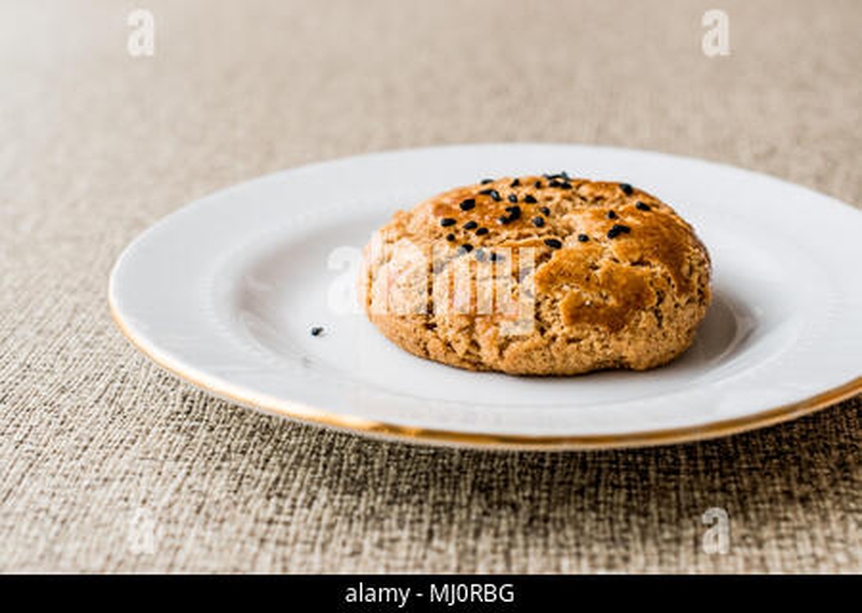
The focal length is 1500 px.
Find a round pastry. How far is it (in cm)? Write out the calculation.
Location: (539, 276)
Edges: (362, 276), (707, 280)
Size in the image = √((707 - 362)² + (280 - 276)²) = 345 px
Actual size ≈ 8.3 cm
Depth = focal length × actual size / size in the image = 1500 × 8.3 / 345 = 36.1 cm
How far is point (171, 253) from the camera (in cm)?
39.5
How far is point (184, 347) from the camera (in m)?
0.344
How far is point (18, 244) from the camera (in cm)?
46.5
